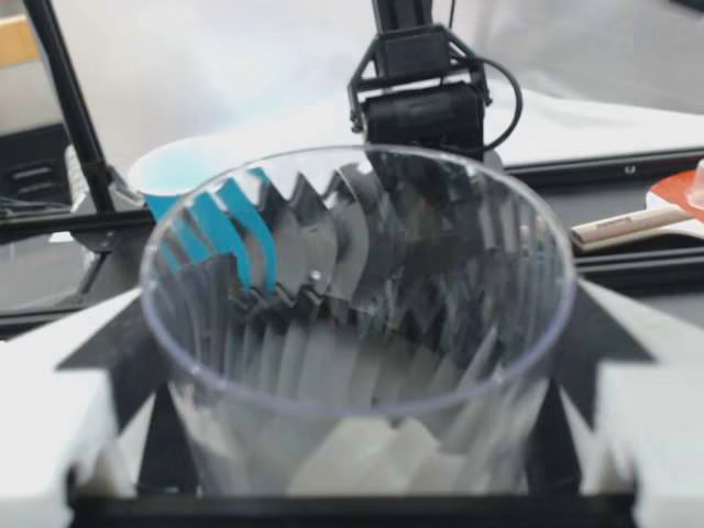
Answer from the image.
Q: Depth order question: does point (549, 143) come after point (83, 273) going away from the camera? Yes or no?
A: yes
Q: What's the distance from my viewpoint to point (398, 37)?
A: About 50.4 centimeters.
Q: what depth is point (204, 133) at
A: That's 90.9 centimeters.
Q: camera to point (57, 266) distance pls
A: It's about 67.1 centimeters away.
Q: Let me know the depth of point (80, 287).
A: Its depth is about 63.9 centimeters.
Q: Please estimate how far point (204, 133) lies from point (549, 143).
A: About 43.3 centimeters apart.
